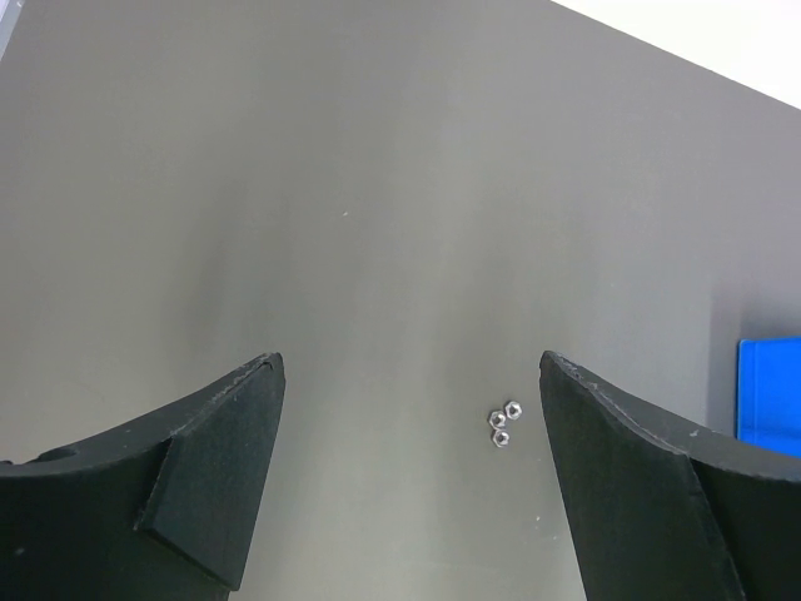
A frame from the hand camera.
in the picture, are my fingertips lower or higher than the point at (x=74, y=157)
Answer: Lower
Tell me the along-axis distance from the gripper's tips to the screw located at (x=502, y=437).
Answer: 8.7 cm
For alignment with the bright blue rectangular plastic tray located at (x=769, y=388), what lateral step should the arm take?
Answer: Right by 32.5 cm
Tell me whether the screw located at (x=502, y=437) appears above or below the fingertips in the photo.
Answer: Below
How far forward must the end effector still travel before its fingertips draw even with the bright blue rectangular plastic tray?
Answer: 14.3 cm
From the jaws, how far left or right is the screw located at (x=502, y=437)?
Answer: Right by 7.4 cm
